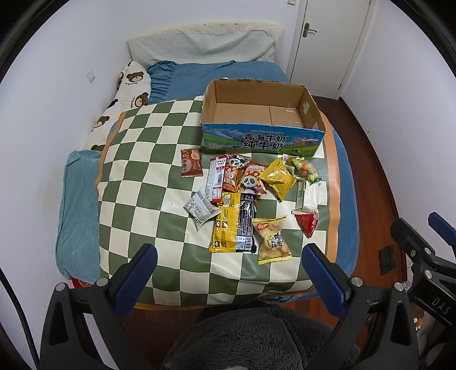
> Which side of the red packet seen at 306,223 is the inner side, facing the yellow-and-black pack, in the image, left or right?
left
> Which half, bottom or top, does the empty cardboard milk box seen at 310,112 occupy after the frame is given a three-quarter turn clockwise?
top
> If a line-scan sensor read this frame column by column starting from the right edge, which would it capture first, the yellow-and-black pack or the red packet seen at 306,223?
the red packet
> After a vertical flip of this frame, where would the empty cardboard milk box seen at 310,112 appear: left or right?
right
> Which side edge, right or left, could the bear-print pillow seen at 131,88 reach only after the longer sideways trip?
right
